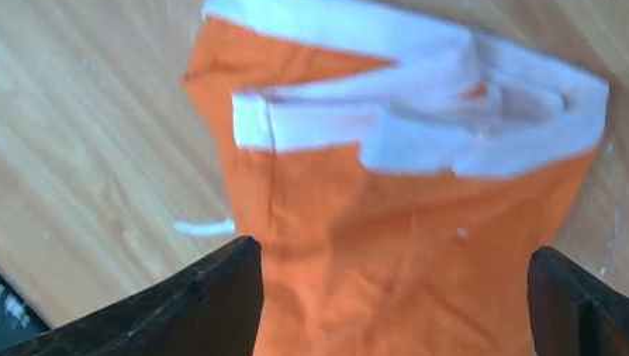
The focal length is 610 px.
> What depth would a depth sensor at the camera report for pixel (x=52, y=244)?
30.3cm
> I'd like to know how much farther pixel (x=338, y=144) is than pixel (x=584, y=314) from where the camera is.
12.2cm
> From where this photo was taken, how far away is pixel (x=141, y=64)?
25.4cm
